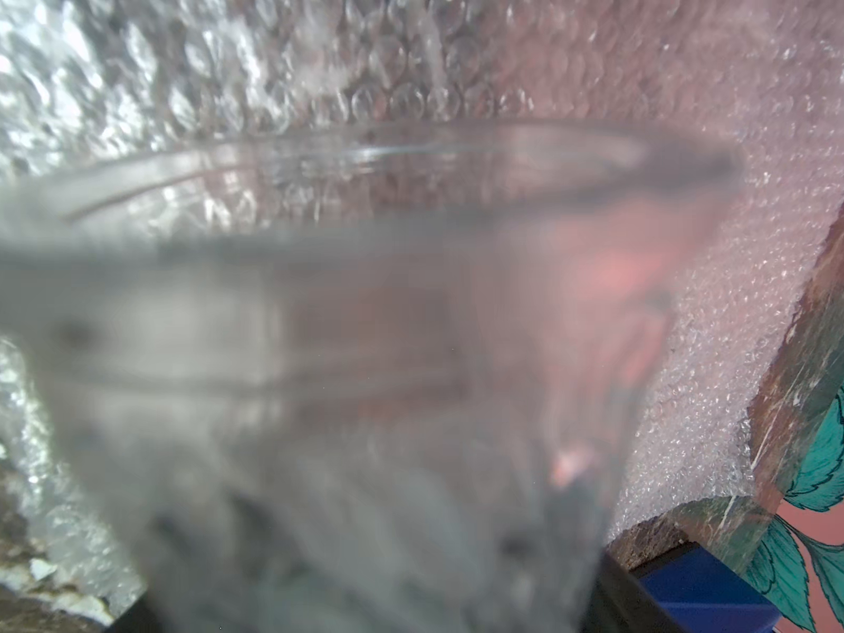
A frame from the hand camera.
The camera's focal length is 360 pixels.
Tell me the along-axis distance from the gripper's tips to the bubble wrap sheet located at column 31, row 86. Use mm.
18 millimeters
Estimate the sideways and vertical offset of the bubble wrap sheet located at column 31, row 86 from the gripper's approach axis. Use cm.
left by 7.0 centimeters / up by 9.6 centimeters
